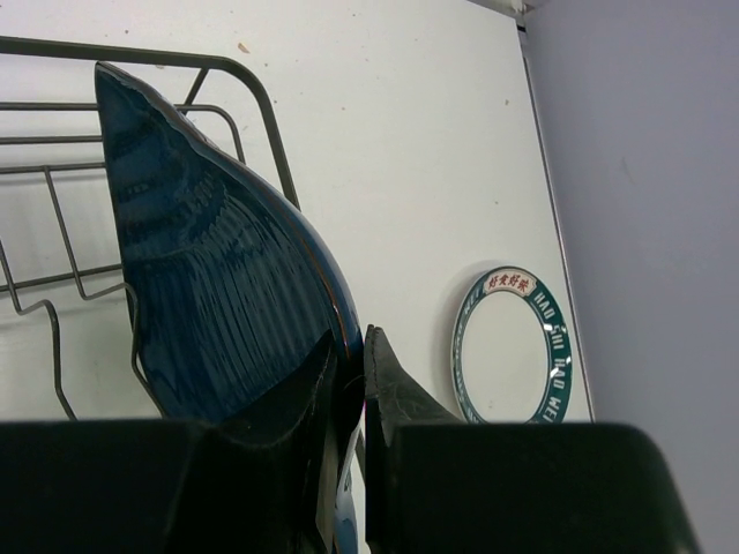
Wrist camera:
i need the depth for the surface at 238,172
Answer in cm. Reply in plain English.
14.9 centimetres or so.

I need to know which of the surface at 303,238 and the surface at 96,330 is farther from the camera. Reply in plain English.
Probably the surface at 96,330.

Hey, which is nearer the camera, the surface at 239,204 or the surface at 658,249? Reply in plain English.
Looks like the surface at 239,204.

Estimate the real-world distance between the surface at 238,172 and the surface at 96,330. Answer in cm. Reply in plain English.
They're about 18.3 centimetres apart.

Find the depth of the surface at 40,395. Answer in cm. Reply in plain English.
Roughly 25.0 centimetres from the viewpoint.

Can you estimate how far the surface at 303,238 is from the surface at 40,395, in cm? Reply in plain English.
My estimate is 21.0 centimetres.

